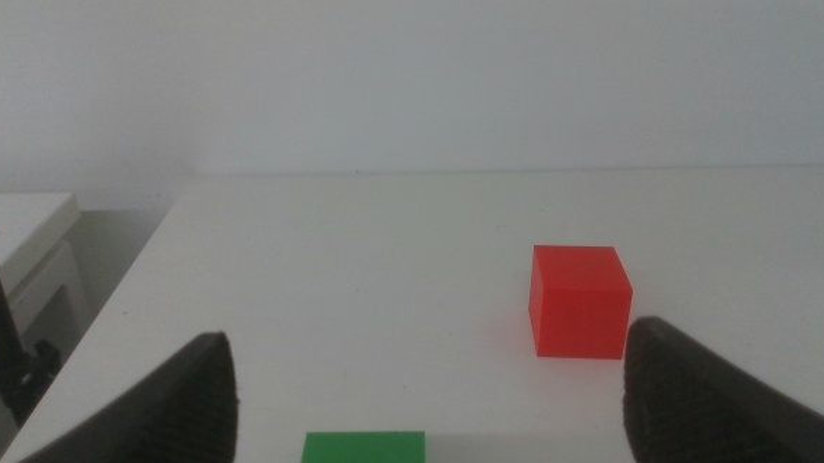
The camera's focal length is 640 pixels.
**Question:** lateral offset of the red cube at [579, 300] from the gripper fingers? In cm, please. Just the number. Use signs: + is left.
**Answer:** -9.2

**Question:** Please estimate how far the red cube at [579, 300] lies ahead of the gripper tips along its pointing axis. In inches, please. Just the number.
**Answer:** 8.9

